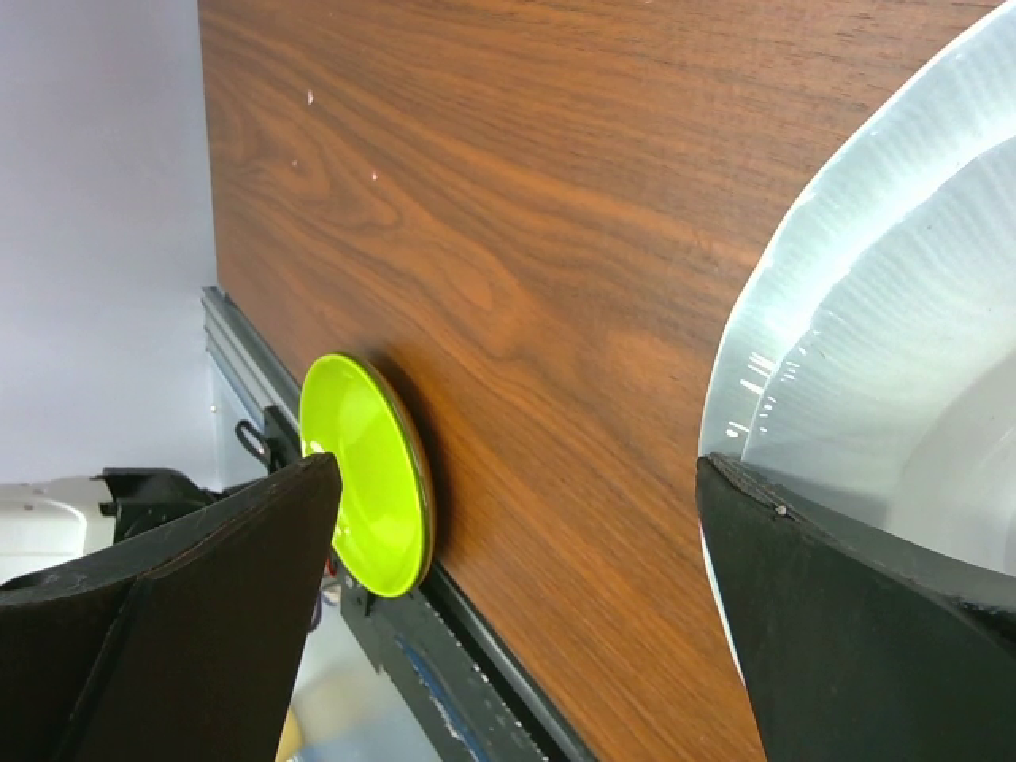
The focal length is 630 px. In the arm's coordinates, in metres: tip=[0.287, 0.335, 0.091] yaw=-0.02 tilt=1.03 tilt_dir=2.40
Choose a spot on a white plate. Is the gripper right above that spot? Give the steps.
White plate: pixel (889, 351)
Going straight down, the gripper lands at: (712, 404)
Offset right in the image: about 0.064 m
Offset up in the image: about 0.033 m
Image right, in the arm's axes = (cos(yaw), sin(yaw)) = (cos(-0.02), sin(-0.02)) = (1.000, -0.020)
Image up, in the arm's axes = (-sin(yaw), cos(yaw)) = (0.020, 1.000)
Move = offset right * image right + offset up * image up = 0.064 * (1.000, -0.020) + 0.033 * (0.020, 1.000) = (0.065, 0.032) m
New position = tip + move = (0.287, 0.335) + (0.065, 0.032) = (0.352, 0.367) m
Length of the move = sqrt(0.065^2 + 0.032^2) = 0.072 m
Lined up (within 0.02 m)? 0.072 >= 0.02, so no
